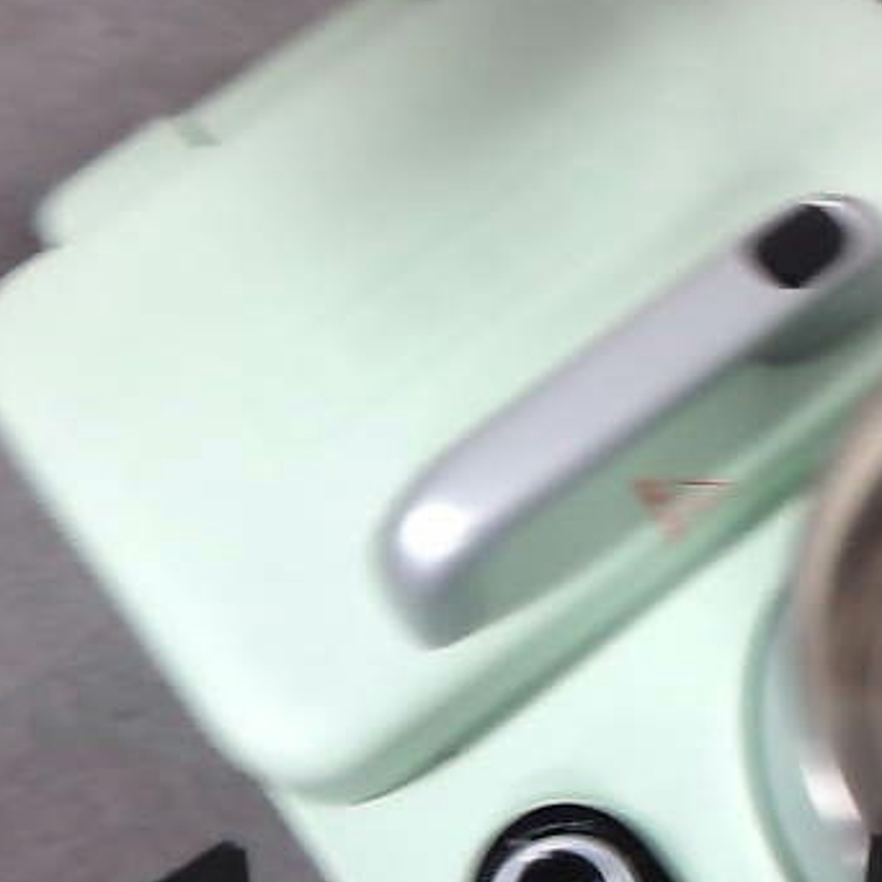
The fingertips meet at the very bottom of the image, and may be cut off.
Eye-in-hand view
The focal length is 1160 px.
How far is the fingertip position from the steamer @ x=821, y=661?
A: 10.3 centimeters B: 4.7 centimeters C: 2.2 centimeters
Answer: A
